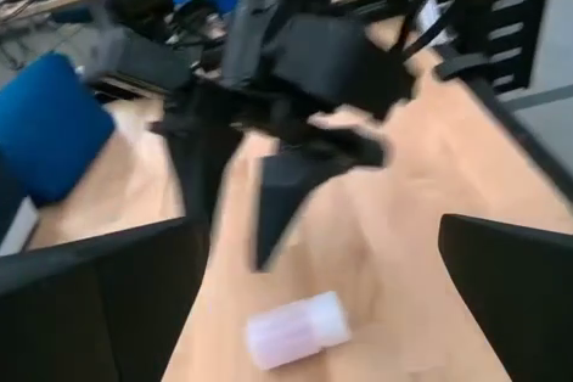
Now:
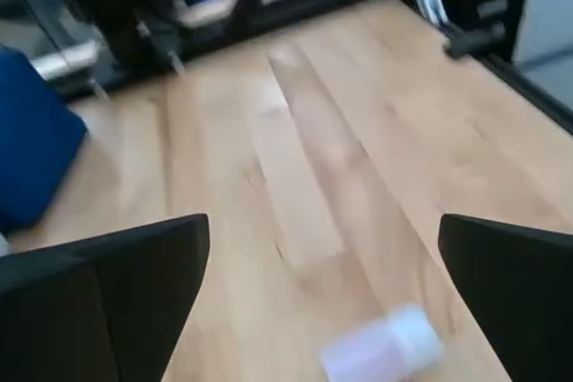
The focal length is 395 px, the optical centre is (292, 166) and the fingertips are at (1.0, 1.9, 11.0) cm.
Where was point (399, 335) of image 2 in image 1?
[310, 313]
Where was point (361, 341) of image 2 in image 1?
[279, 316]
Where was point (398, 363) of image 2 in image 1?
[308, 338]
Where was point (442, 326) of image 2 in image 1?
[362, 313]
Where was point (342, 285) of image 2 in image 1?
[288, 271]
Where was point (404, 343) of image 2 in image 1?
[313, 322]
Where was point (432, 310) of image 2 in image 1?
[356, 301]
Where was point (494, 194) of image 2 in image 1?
[441, 205]
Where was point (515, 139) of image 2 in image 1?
[474, 157]
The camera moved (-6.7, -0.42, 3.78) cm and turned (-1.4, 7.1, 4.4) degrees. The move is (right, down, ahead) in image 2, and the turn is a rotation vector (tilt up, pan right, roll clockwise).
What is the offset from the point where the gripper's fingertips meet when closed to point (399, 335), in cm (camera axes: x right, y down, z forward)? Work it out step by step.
Same point in image 1: (310, 313)
Lens distortion: small
With the camera's turn undone = (310, 313) rotated by (1.4, -7.1, -4.4) degrees = (272, 302)
Shift in x = 272 - 399 = -127 px
Pixels from centre = 272 - 292 = -20 px
Depth = (focal length * move right - pixels from centre * move ahead) / shift = (395 * (-6.7) - (-20) * 3.78) / (-127) = (-2646.5 - (-75.6)) / (-127) = -2570.9 / (-127) = 20.2 cm
Right of the camera = (x - centre x) * depth / focal length = (399 - 292) * 20.2 / 395 = 5.5 cm
Down from the camera = (y - centre y) * depth / focal length = (335 - 166) * 20.2 / 395 = 8.6 cm
Offset = (right, down, depth) - fingertips = (5.5, 8.6, 20.2) - (1.0, 1.9, 11.0) = (4.5, 6.7, 9.2) cm
Is that point where the fingertips would close? no
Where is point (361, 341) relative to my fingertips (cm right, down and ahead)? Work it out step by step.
Same point in image 1: (279, 316)
Lens distortion: small
With the camera's turn undone = (279, 316) rotated by (1.4, -7.1, -4.4) degrees = (241, 309)
Shift in x = 241 - 361 = -120 px
Pixels from centre = 241 - 292 = -51 px
Depth = (focal length * move right - pixels from centre * move ahead) / shift = (395 * (-6.7) - (-51) * 3.78) / (-120) = (-2646.5 - (-192.78)) / (-120) = -2453.72 / (-120) = 20.4 cm
Right of the camera = (x - centre x) * depth / focal length = (361 - 292) * 20.4 / 395 = 3.6 cm
Down from the camera = (y - centre y) * depth / focal length = (341 - 166) * 20.4 / 395 = 9.0 cm
Offset = (right, down, depth) - fingertips = (3.6, 9.0, 20.4) - (1.0, 1.9, 11.0) = (2.6, 7.1, 9.4) cm
Is that point where the fingertips would close? no
